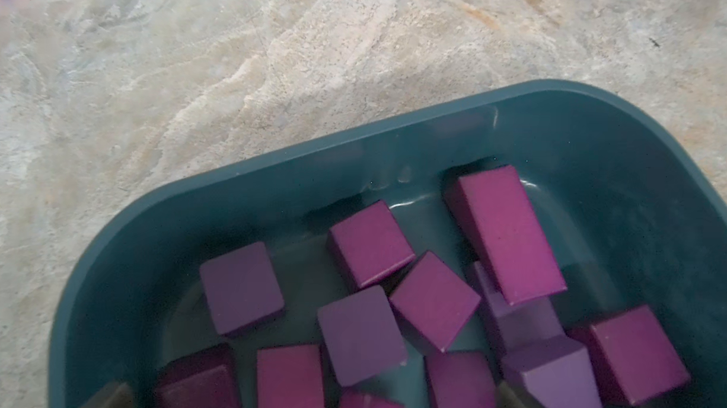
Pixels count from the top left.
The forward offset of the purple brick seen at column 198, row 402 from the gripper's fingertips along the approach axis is 4.1 centimetres.
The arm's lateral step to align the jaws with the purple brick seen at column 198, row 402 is 4.7 centimetres to the left.
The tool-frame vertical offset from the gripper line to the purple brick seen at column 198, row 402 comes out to 6.2 centimetres down.
